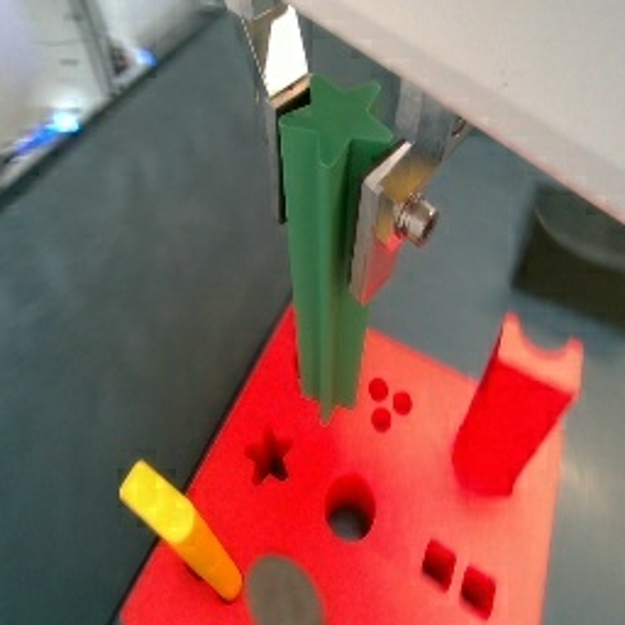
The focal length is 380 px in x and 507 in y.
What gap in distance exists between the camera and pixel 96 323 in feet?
0.983

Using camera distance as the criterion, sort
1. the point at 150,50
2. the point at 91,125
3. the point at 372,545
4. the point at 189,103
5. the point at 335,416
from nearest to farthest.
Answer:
the point at 372,545
the point at 335,416
the point at 91,125
the point at 189,103
the point at 150,50

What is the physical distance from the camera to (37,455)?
266 millimetres

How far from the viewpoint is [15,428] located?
261 millimetres

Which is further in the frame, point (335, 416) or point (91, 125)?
point (91, 125)

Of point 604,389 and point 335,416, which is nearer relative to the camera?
point 335,416

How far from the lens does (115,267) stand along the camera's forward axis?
31.3 centimetres

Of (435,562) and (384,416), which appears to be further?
(384,416)

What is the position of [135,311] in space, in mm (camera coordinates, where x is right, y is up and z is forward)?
(-142, 3, 318)

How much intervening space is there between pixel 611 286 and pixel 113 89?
0.571m

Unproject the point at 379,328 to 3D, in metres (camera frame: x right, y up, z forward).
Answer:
(0.077, -0.010, 0.398)

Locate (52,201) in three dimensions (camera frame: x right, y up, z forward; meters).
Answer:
(-0.194, 0.066, 0.290)

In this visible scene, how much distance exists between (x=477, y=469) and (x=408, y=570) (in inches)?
2.75

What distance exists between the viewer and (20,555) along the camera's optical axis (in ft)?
0.836

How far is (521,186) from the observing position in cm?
48.8

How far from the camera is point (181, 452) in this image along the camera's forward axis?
1.081 ft

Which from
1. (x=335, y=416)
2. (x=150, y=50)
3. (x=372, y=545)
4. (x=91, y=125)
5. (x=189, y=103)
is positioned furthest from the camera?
(x=150, y=50)

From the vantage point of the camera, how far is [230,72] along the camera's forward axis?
0.403 m

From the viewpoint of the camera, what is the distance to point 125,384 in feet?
1.009

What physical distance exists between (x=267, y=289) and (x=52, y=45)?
0.346 metres

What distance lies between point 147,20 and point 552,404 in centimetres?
99.7

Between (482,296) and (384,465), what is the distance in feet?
0.687

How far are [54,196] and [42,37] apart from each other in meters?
0.271
